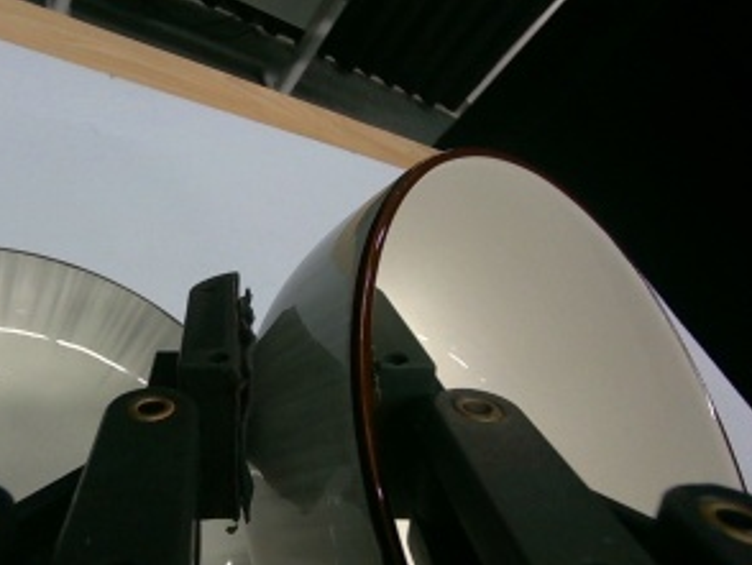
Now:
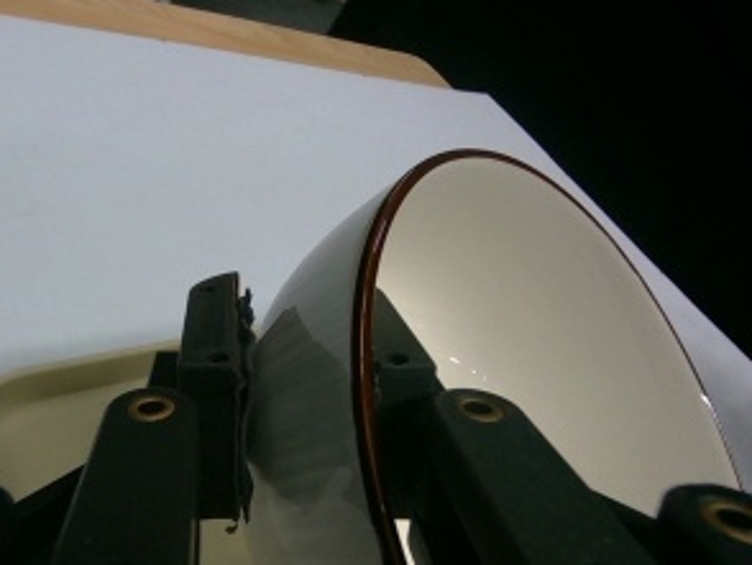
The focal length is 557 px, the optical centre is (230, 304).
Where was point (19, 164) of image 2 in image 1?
[260, 241]
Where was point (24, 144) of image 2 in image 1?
[262, 225]
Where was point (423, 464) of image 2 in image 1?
on the gripper
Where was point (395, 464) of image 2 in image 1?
on the gripper
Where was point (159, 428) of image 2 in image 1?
on the gripper
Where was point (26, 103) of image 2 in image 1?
[261, 191]
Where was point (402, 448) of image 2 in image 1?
on the gripper
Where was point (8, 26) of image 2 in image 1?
[245, 125]
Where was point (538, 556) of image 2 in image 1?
on the gripper
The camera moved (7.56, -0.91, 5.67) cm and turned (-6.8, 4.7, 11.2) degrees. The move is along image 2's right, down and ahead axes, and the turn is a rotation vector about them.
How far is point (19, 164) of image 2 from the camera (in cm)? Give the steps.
Match in image 1: (260, 241)
Lens distortion: small
Without the rotation = (260, 241) rotated by (6.8, -4.7, -11.2) degrees = (195, 173)
Parallax in x = 195 - 19 = 176 px
Pixels from centre = 195 - 230 = -35 px
Depth = (focal length · move right - pixels from centre · move ahead) / parallax = (557 · 7.56 - (-35) · 5.67) / 176 = (4210.92 - (-198.45)) / 176 = 4409.37 / 176 = 25.1 cm
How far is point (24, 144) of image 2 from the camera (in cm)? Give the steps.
Match in image 1: (262, 225)
Lens distortion: small
Without the rotation = (262, 225) rotated by (6.8, -4.7, -11.2) degrees = (194, 156)
Parallax in x = 194 - 24 = 170 px
Pixels from centre = 194 - 230 = -36 px
Depth = (focal length · move right - pixels from centre · move ahead) / parallax = (557 · 7.56 - (-36) · 5.67) / 170 = (4210.92 - (-204.12)) / 170 = 4415.04 / 170 = 26.0 cm
